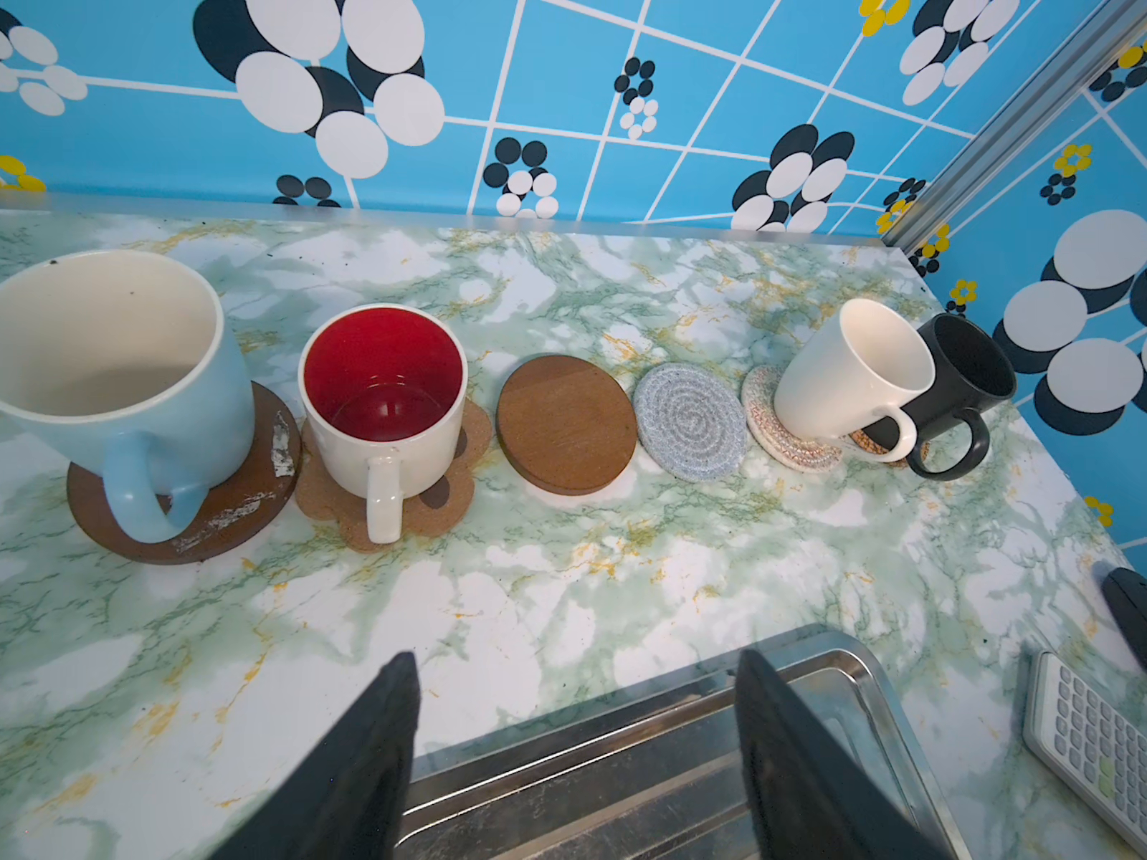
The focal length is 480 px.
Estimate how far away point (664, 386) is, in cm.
41.8
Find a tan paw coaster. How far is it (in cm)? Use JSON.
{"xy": [432, 512], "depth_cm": 31.5}
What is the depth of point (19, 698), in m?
0.229
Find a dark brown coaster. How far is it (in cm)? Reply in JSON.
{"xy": [566, 416], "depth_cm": 37.3}
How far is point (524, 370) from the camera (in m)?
0.385
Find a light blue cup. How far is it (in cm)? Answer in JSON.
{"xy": [97, 347], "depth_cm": 23.5}
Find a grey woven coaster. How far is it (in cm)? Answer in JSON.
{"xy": [690, 416], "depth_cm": 41.0}
